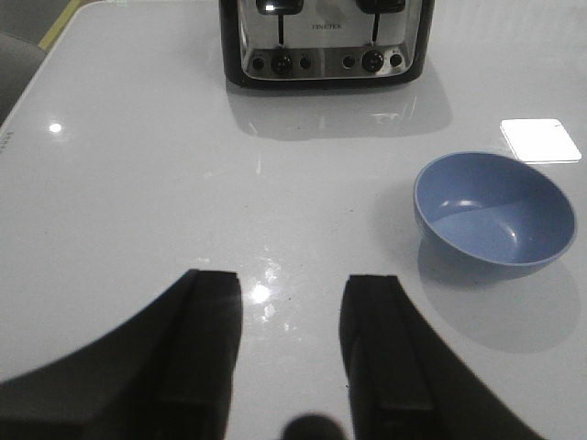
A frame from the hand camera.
Depth of the surface at (50, 146) from the viewer?
A. 14 in
B. 21 in

B

depth of the surface at (288, 260)
A. 8 in
B. 17 in

B

How far is the surface at (354, 346) from where the picture was taken?
A. 4 in
B. 2 in
C. 3 in
D. 1 in

A

The surface at (309, 340) is it farther from camera than the surface at (430, 130)?
A. No
B. Yes

A

Estimate how far the surface at (354, 346) lies from the surface at (50, 146) in the physical scene.
A. 41 in
B. 11 in
C. 21 in

C

